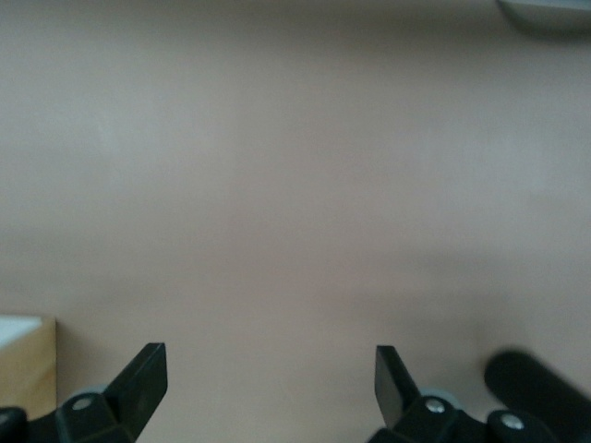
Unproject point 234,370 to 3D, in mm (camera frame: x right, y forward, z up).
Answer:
(-104, 583, -242)

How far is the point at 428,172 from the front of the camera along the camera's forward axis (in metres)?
0.55

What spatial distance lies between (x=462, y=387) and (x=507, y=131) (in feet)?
1.39

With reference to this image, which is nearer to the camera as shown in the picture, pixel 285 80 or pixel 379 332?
pixel 285 80

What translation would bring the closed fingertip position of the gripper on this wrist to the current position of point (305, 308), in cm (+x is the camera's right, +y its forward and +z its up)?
(2.3, 41.0, -7.8)

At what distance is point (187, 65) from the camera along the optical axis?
523 mm

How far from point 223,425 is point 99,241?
364 millimetres

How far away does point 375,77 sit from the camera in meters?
0.53

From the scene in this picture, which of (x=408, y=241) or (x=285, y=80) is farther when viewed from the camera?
(x=408, y=241)

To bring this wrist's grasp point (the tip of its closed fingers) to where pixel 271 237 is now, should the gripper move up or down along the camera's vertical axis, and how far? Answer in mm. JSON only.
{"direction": "up", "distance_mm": 37}

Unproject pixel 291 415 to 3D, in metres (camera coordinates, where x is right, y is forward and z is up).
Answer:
(-0.011, 0.596, -0.324)

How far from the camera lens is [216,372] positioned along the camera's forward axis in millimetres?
583

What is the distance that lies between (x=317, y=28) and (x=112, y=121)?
0.33 metres

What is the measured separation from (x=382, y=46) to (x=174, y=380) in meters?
0.62

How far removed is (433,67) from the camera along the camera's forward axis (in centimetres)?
53.4

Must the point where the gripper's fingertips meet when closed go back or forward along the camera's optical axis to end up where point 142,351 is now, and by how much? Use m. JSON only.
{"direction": "back", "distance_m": 0.022}

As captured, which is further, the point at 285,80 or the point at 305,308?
the point at 305,308

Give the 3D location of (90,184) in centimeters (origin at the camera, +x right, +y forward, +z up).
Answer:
(-31.5, 54.0, 5.9)

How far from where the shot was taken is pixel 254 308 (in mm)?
571

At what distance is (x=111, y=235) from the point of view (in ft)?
1.81

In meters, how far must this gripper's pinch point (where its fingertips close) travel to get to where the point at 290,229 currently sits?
0.40

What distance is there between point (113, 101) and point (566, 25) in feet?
2.25

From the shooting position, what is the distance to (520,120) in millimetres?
547

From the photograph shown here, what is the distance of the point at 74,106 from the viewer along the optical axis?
0.53 m

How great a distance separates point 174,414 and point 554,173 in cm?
72.8
